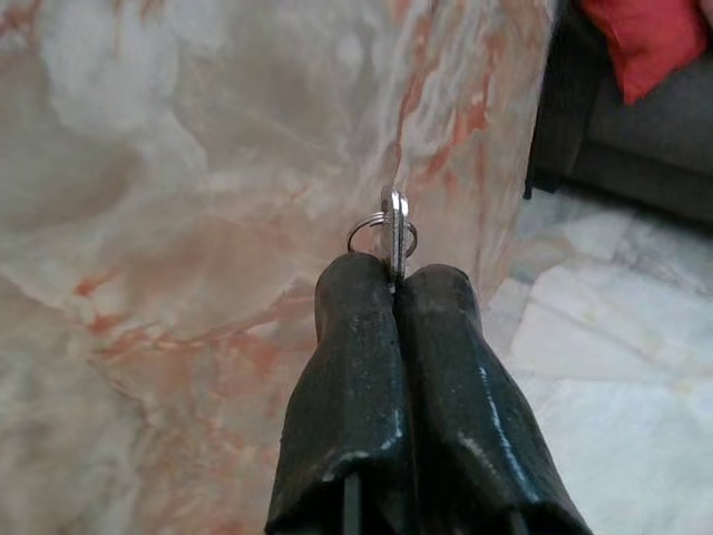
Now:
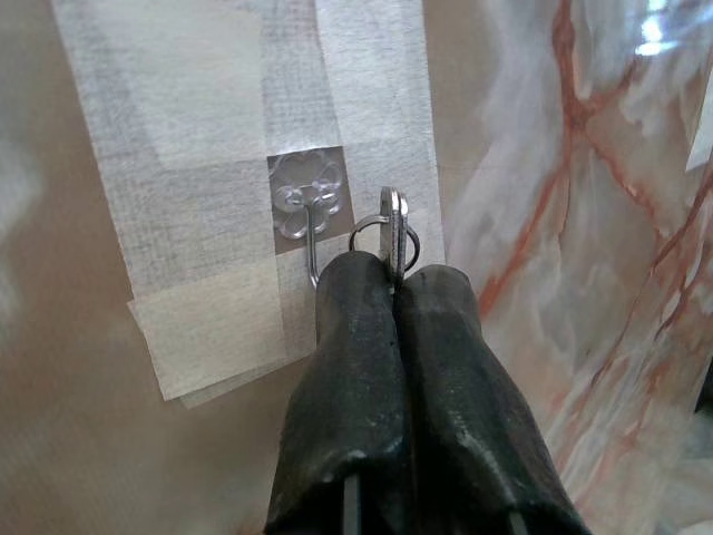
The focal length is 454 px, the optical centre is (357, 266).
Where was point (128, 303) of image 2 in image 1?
out of view
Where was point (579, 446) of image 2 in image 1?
[428, 87]
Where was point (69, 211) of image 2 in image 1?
out of view
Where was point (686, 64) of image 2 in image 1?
out of view
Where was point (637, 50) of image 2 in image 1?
out of view
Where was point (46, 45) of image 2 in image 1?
out of view
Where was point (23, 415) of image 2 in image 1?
out of view
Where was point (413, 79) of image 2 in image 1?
out of view
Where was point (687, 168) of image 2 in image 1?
out of view
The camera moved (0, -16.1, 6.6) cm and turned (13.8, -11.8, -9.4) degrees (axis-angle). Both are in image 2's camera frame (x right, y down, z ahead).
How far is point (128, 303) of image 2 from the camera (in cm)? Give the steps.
In image 1: out of view, so can't triangulate
Depth ~ 9.6 cm
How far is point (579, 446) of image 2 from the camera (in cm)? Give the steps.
In image 1: (428, 87)
Lens distortion: small
Corrected for the turn = (428, 87) rotated by (-13.8, 11.8, 9.4) degrees = (541, 219)
Shift in y = 219 - 446 = -227 px
Pixels from centre = 219 - 266 = -47 px
Depth = (focal length * move down - pixels from centre * move ahead) / shift = (454 * (-16.1) - (-47) * 6.6) / (-227) = (-7309.4 - (-310.2)) / (-227) = -6999.2 / (-227) = 30.8 cm
